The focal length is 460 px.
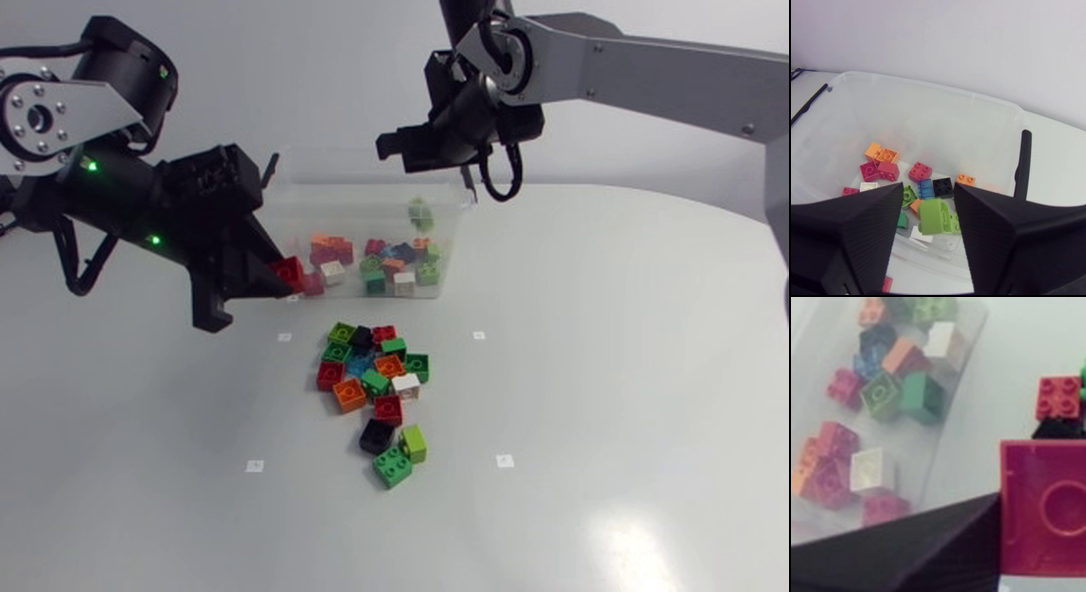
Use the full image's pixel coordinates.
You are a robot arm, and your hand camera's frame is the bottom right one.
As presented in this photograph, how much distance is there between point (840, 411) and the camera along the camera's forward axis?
0.268m

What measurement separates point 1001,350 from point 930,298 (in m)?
0.084

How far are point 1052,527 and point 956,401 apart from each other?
28.1cm

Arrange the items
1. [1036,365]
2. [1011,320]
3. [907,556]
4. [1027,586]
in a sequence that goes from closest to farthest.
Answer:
[907,556] → [1027,586] → [1036,365] → [1011,320]

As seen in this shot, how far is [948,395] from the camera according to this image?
370 millimetres

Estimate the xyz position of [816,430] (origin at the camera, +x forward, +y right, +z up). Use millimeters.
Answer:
(253, -69, 6)

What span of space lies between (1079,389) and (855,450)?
0.506ft

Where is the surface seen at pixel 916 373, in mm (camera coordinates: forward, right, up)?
(325, -17, 50)

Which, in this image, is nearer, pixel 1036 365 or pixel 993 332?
pixel 1036 365

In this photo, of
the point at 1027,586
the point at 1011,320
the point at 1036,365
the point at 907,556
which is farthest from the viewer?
the point at 1011,320

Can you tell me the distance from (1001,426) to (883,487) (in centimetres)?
10.1

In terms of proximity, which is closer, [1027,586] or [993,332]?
[1027,586]

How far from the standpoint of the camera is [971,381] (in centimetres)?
37.7

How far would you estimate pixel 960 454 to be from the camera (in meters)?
0.360

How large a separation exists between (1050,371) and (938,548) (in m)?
0.295

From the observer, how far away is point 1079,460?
0.340 ft

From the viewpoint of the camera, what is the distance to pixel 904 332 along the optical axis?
0.302 m

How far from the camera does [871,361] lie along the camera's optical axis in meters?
0.279

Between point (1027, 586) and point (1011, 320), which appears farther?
point (1011, 320)

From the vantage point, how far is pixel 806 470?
0.831 feet

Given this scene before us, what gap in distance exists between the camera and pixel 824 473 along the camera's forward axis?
0.267 metres

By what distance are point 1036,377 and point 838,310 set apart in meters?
0.172

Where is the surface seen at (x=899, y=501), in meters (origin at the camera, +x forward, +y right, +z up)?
(0.340, -0.029, -0.042)
